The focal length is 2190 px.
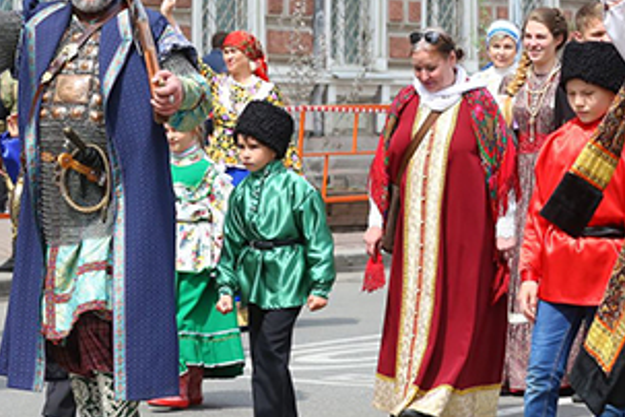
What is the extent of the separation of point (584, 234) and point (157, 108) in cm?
161

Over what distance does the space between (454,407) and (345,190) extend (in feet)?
41.8

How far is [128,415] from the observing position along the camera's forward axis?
25.1 feet

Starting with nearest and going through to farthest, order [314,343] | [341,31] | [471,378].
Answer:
1. [471,378]
2. [314,343]
3. [341,31]

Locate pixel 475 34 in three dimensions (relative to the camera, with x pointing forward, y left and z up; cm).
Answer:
(2815, -209, 223)

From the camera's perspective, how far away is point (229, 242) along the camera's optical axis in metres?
9.32

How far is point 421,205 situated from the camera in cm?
974

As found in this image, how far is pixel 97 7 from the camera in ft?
25.0

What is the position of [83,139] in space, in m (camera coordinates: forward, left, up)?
(7.60, 0.80, 0.24)

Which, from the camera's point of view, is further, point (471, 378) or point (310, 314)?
point (310, 314)

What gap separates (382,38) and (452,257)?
17.0m

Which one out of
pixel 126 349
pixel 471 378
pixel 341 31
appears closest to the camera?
pixel 126 349

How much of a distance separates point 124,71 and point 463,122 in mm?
2494

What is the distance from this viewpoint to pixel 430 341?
9568mm

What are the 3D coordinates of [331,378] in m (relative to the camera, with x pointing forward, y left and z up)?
(11.41, -0.10, -0.88)

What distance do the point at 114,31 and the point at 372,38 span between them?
1882cm

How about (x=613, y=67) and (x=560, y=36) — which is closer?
(x=613, y=67)

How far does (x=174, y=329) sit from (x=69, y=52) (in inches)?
40.8

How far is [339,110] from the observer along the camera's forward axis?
22.2 metres

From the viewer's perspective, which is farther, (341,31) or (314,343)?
(341,31)

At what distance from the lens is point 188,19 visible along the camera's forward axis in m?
23.8

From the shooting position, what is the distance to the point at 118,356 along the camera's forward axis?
7.56 metres

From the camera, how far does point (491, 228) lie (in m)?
9.77
